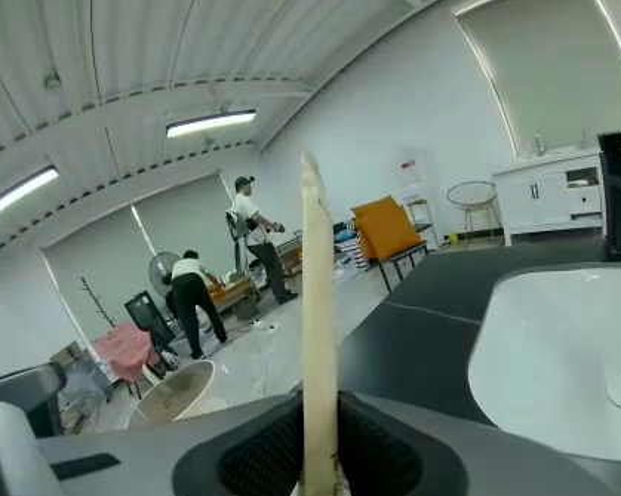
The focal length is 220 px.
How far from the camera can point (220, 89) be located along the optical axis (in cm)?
238.6

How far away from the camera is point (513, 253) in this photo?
0.358 metres

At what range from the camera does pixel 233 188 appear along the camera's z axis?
14.516ft

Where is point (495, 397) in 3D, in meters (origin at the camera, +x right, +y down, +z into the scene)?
(0.173, 0.134, 0.139)

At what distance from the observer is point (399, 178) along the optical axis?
287.2 centimetres

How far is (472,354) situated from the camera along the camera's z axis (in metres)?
0.201

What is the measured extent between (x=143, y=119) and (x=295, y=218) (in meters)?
3.216

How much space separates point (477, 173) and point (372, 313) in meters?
2.649

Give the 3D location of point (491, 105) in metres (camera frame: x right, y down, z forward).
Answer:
(1.817, -1.565, 1.768)

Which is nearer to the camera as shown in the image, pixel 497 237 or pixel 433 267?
pixel 433 267

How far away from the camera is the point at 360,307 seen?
6.762ft

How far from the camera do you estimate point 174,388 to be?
1.247m

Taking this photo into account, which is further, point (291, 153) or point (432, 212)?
point (291, 153)

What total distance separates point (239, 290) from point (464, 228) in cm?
364.1

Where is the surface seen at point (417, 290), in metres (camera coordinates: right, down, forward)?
(0.202, 0.078, 0.389)

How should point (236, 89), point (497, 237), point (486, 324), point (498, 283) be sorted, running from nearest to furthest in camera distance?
point (486, 324) → point (498, 283) → point (497, 237) → point (236, 89)

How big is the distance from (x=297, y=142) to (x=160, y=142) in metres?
2.247

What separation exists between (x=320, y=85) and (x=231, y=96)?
1.301 m

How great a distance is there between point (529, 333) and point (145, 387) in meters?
3.553

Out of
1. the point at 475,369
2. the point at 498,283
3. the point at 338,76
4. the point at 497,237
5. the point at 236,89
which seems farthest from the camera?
the point at 338,76

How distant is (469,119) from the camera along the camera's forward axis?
199.1 centimetres

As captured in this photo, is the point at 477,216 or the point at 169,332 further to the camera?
the point at 169,332

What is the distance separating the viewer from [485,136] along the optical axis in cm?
193.0
